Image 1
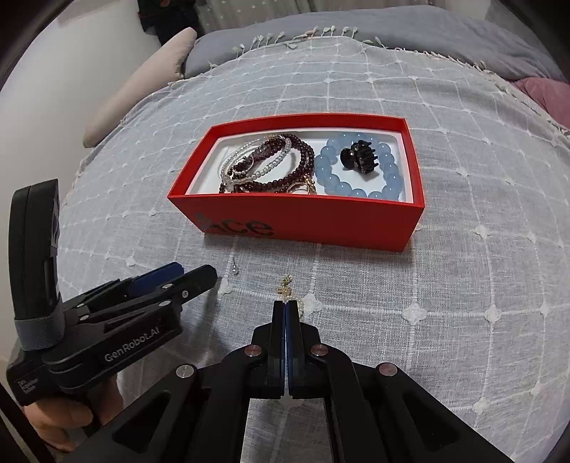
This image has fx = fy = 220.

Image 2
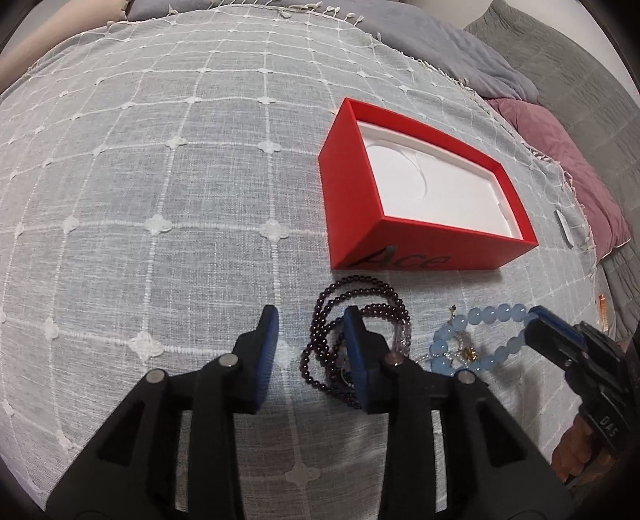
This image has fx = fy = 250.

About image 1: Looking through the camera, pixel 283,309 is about 4.4 inches away.
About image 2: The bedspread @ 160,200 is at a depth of 5.2 inches.
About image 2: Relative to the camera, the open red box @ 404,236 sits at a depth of 4.3 inches.
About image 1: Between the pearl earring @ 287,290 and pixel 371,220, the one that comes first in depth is pixel 371,220.
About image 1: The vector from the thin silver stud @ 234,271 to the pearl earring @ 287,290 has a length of 1.9 inches.
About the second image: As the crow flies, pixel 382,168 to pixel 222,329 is 5.0 inches.
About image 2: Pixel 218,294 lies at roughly 4.7 inches from the camera.
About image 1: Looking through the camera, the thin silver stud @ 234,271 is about 6.9 inches away.
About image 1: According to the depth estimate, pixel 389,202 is 4.1 inches from the camera.
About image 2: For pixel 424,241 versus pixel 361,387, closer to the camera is pixel 361,387.
